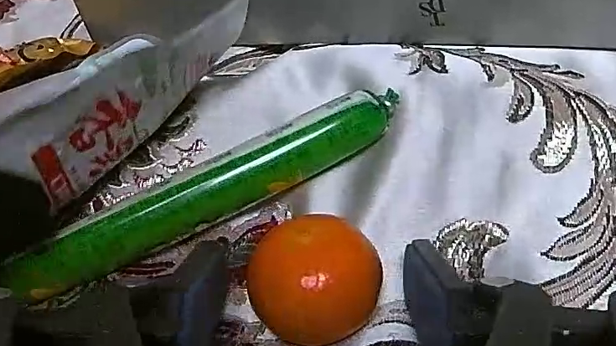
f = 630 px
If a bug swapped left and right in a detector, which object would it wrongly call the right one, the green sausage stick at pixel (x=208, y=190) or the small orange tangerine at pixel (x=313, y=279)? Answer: The green sausage stick
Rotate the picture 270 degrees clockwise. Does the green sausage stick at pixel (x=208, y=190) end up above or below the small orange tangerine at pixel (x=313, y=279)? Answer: Below
